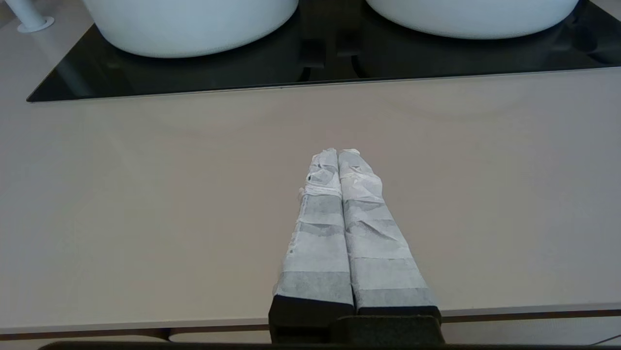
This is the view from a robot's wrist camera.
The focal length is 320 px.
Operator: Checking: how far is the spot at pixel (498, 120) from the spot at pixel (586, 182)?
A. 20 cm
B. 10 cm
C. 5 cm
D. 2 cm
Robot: B.
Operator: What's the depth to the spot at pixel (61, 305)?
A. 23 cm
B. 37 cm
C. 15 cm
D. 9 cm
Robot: A.
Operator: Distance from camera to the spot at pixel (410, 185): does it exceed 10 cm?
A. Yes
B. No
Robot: A.
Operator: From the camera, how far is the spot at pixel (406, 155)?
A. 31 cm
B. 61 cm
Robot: A.
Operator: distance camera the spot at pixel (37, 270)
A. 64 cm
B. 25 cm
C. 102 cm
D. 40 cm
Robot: B.
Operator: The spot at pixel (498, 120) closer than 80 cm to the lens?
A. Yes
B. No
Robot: A.
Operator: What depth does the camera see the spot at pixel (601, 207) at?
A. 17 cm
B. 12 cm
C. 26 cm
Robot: C.
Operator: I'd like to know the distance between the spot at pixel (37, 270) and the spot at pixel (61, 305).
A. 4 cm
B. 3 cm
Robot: A.
